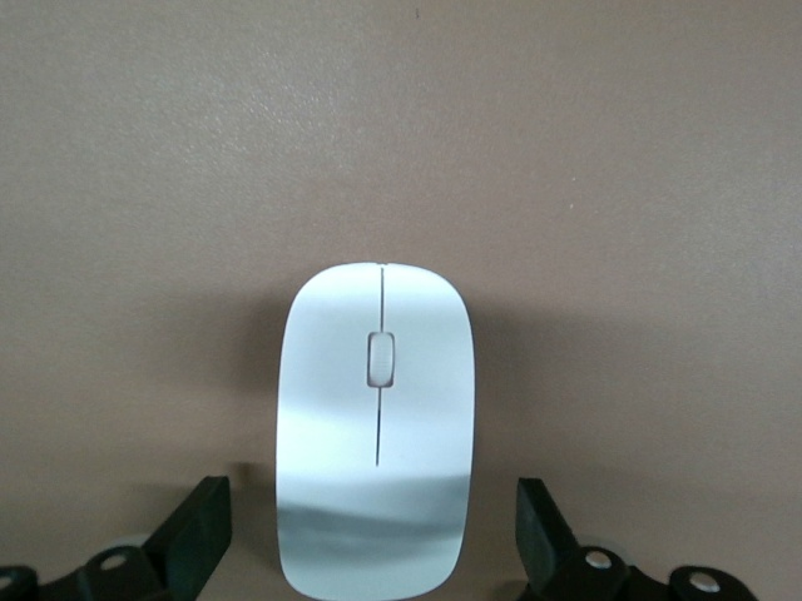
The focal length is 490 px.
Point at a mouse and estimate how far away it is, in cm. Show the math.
Location: (374, 420)
Edges: (277, 431), (473, 431)
Span in pixels = 473 - 277 = 196 px
Actual span: about 5.6 cm
Distance from the camera = focal length * actual span / span in pixels = 490 * 5.6 / 196 = 14.0 cm
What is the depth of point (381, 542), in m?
0.145
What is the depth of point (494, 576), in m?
0.178
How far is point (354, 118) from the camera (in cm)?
14.9
